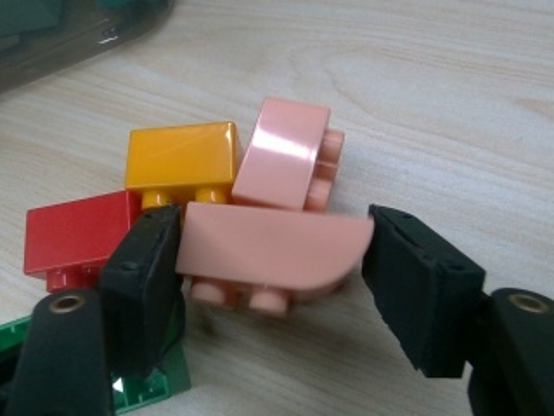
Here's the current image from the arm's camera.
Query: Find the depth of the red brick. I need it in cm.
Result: 10.3
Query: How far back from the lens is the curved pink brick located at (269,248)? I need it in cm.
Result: 8.0
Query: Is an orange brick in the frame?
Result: yes
